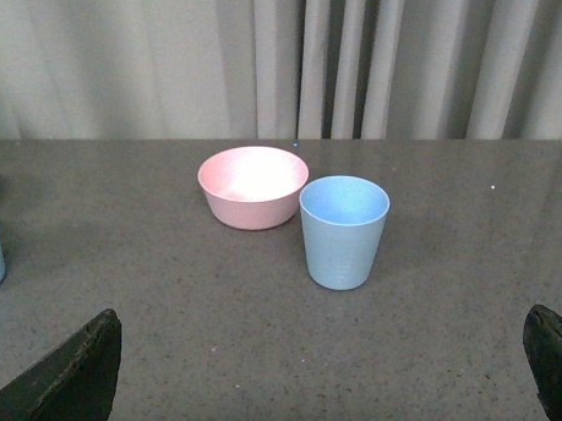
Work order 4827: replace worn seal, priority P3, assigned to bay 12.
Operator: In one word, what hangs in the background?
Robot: Curtain
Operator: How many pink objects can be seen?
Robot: There is one pink object.
Operator: What's the distance from my viewpoint to the surface at (250, 300), in cm? Round it. Number only.
Robot: 43
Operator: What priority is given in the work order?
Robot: Priority P3
Operator: How far is the pink bowl @ (252, 186) from me, looking through this camera, in cm? Round it. Number only.
Robot: 59
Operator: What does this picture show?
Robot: Two simple containers, one pink and one light blue, sit close together on a dark surface in front of a pale curtain, with dark gripper tips at the lower corners.
Operator: What's the length of the vector from the surface at (453, 299) to the pink bowl @ (252, 186), in cm? Round it. Number only.
Robot: 27
Operator: What depth does the camera see the surface at (72, 208) at, in cm? Round it. Number only.
Robot: 57
